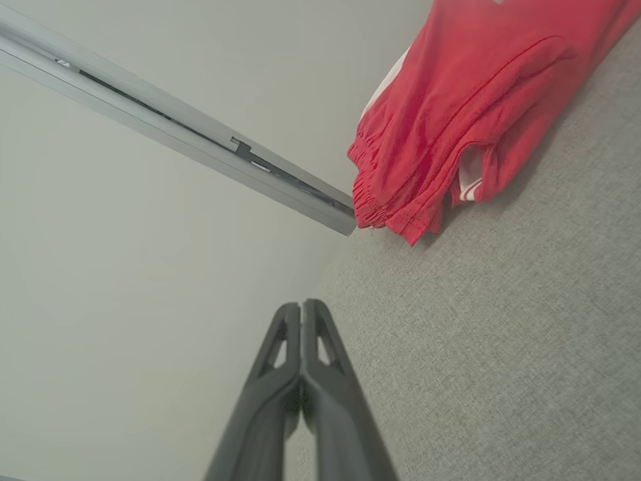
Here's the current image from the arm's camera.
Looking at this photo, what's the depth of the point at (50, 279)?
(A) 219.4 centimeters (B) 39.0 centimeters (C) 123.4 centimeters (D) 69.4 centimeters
D

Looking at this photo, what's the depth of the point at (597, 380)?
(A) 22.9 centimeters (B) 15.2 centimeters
B

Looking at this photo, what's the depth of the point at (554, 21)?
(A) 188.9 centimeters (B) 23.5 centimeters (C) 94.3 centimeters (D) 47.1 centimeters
B

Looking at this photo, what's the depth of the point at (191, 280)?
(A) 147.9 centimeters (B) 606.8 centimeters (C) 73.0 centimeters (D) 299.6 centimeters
C

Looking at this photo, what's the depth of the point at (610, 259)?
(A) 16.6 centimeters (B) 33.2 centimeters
A

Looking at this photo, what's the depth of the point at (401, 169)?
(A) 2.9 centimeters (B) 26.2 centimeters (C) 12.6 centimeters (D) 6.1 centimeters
B

